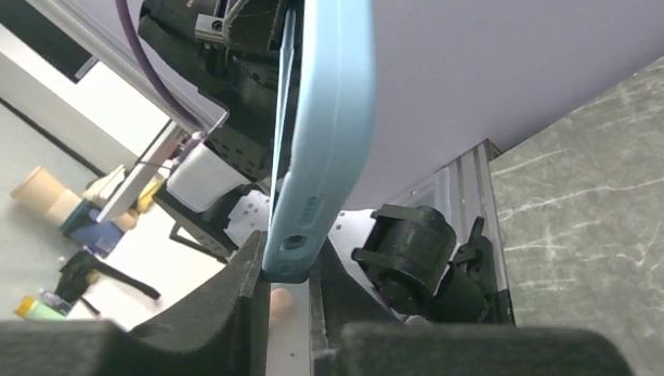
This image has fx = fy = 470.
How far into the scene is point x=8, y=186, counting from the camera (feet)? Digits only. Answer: 9
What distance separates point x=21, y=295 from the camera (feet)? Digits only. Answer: 8
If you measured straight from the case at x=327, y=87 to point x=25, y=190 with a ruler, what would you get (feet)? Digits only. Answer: 10
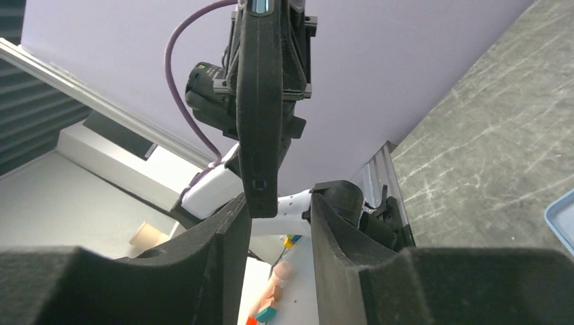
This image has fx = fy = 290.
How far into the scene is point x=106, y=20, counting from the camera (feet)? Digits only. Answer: 2
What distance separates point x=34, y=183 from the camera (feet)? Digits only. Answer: 9
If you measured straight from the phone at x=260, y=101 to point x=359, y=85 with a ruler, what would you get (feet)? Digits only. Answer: 2
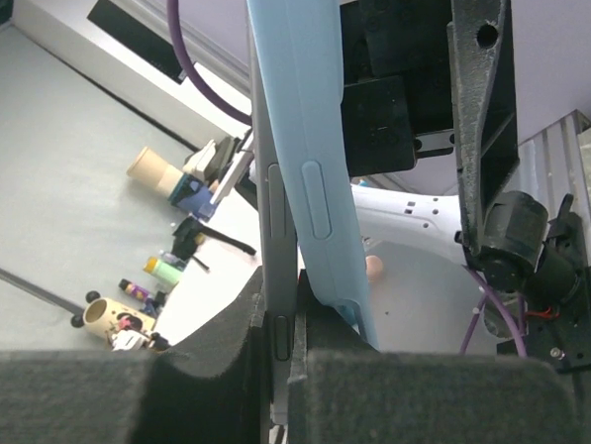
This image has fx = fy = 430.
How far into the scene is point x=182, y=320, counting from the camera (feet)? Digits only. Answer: 8
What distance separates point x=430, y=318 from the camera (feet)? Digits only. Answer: 2
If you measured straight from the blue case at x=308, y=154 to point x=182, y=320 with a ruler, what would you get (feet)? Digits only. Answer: 8
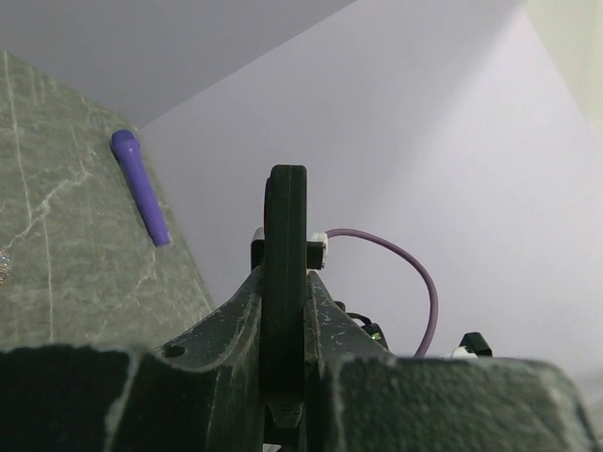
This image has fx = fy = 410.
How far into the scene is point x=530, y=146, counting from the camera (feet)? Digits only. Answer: 3
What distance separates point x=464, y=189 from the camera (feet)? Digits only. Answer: 3
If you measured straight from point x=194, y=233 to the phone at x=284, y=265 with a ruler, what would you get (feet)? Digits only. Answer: 3
